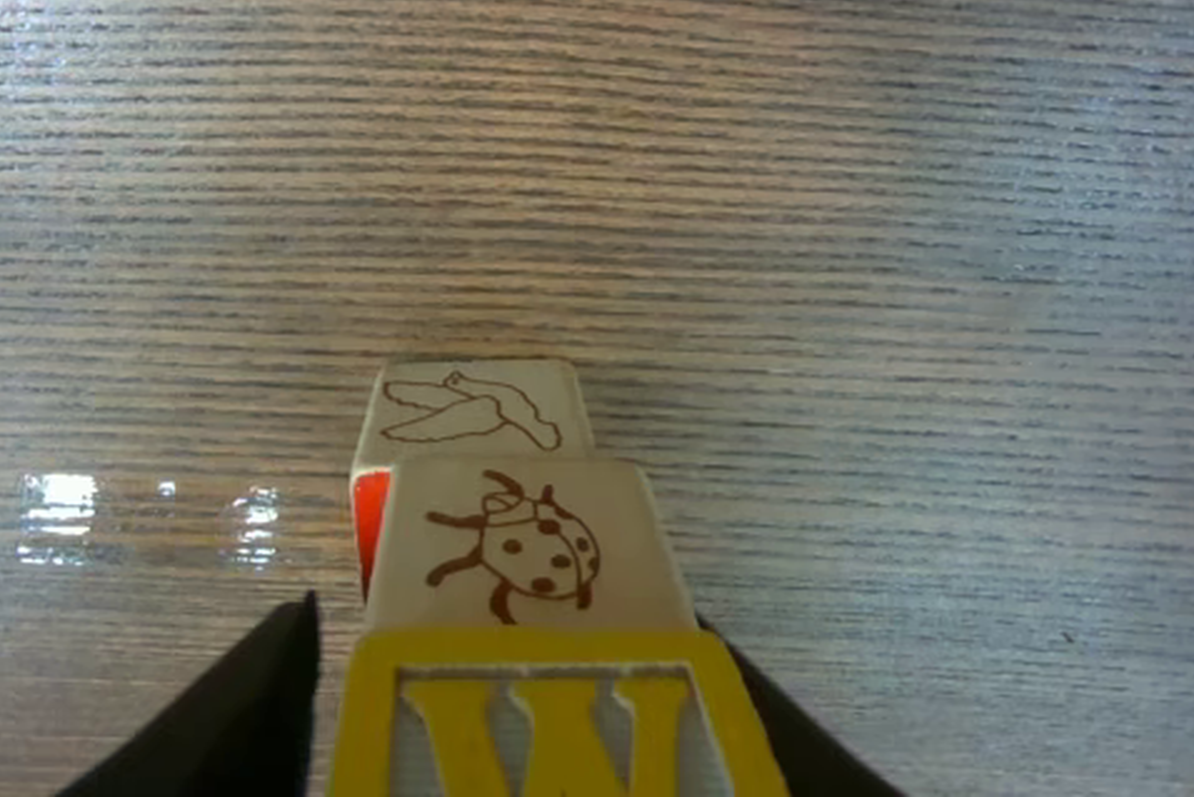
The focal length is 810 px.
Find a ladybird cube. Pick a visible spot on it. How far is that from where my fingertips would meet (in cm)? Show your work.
Where the fingertips would meet: pixel (485, 642), depth ≈ 9.5 cm
Ladybird cube: pixel (525, 543), depth ≈ 7.7 cm
Forward = object depth - fingertip depth = 7.7 - 9.5 = -1.8 cm
Right of the fingertips ≈ 0.4 cm
Down from the fingertips ≈ -1.6 cm
Straight-line distance = √(forward² + right² + down²) = √((-1.8)² + 0.4² + (-1.6)²) = 2.4 cm
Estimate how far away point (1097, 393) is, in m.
0.126
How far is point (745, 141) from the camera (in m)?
0.111
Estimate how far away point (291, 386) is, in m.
0.125
